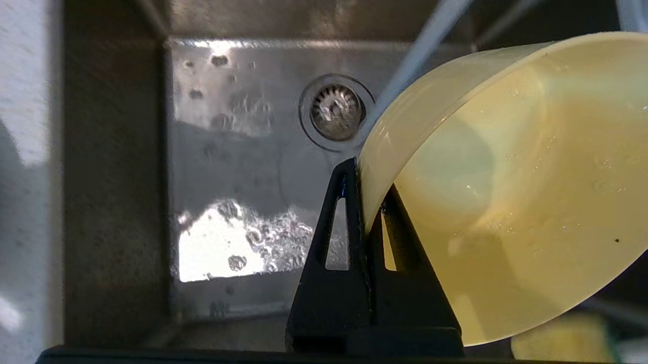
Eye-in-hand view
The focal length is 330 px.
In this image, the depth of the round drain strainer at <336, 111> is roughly 45 centimetres.
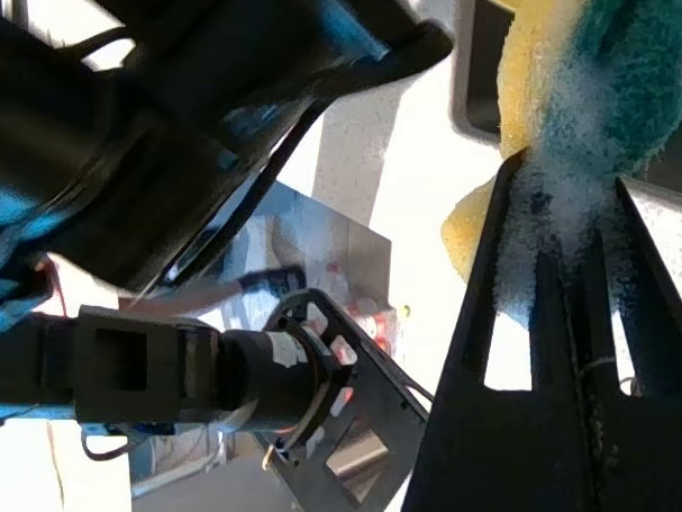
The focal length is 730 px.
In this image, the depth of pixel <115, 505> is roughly 147 centimetres.
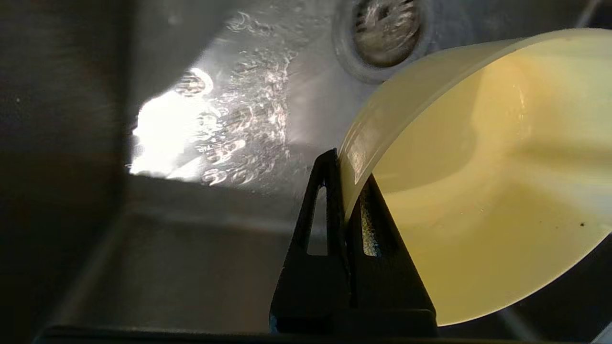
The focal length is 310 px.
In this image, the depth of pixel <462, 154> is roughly 16 centimetres.
